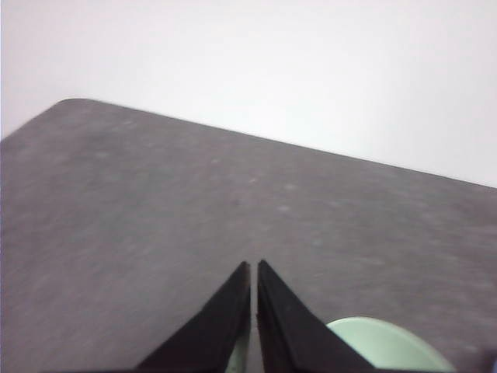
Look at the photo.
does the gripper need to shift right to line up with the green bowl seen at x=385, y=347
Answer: yes
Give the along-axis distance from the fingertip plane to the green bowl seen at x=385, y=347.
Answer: 13.5 cm
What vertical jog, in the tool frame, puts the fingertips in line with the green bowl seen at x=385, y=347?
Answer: 16.9 cm down
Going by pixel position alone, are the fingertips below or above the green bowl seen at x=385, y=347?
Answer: above
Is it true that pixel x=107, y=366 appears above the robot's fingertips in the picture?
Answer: no
